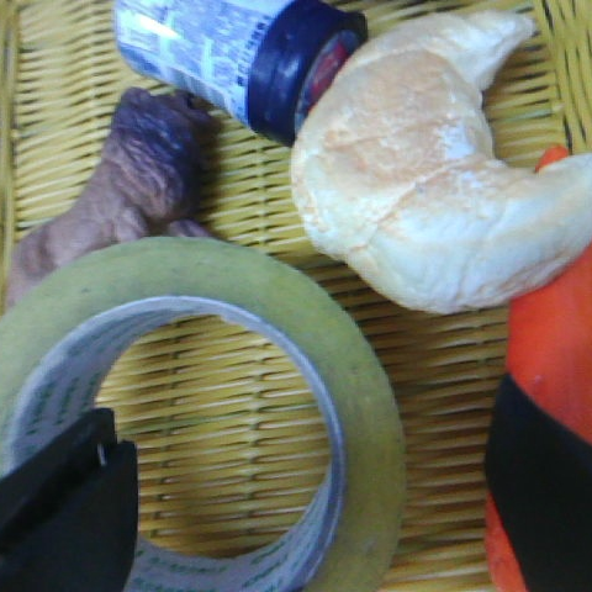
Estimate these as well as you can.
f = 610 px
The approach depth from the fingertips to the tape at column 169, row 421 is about 8.8 cm.
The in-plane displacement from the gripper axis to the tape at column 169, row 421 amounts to 4.8 cm left and 5.2 cm down.
